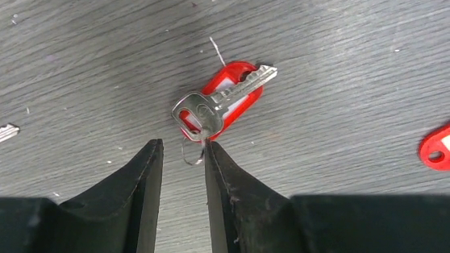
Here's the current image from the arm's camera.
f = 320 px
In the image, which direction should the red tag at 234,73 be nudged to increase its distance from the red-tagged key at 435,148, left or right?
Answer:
Left
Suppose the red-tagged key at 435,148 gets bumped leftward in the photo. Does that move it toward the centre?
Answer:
Yes
